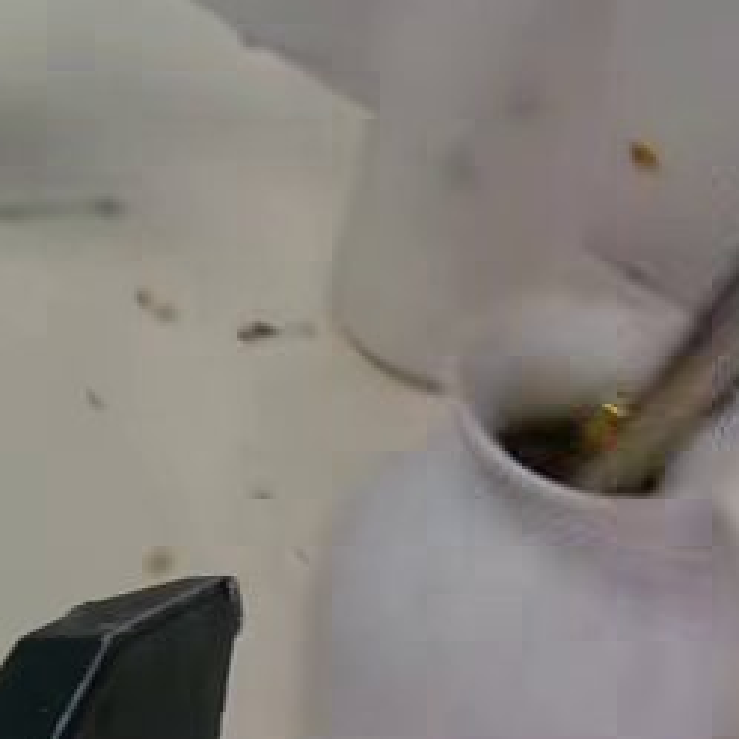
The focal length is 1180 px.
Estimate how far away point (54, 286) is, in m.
0.377
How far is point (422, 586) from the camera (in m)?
0.178
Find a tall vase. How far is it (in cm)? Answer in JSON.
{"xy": [500, 16], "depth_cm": 29.3}
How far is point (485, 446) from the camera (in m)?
0.167
